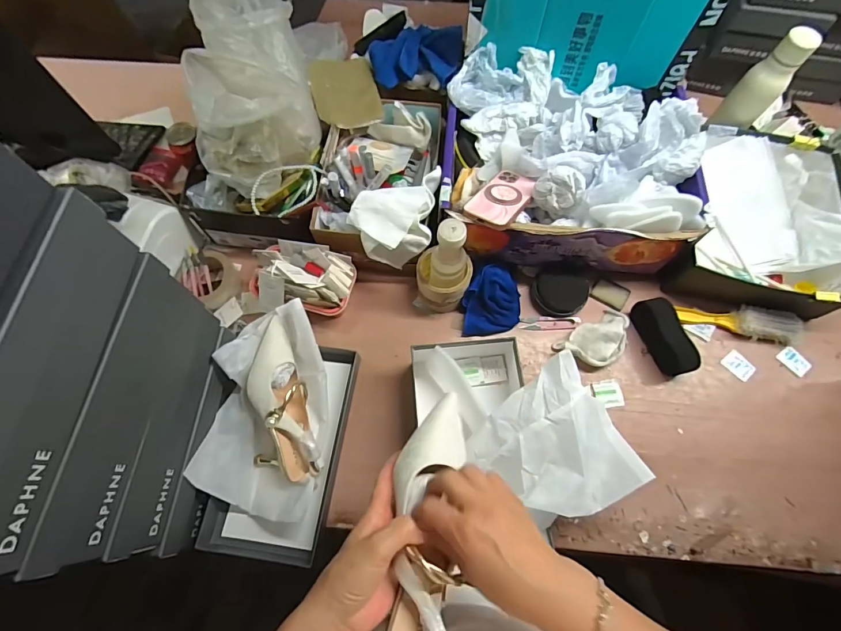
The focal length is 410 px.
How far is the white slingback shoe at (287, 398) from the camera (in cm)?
60.8
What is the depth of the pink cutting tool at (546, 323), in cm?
69.6
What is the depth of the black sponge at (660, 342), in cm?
65.7
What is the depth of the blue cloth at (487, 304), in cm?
68.3
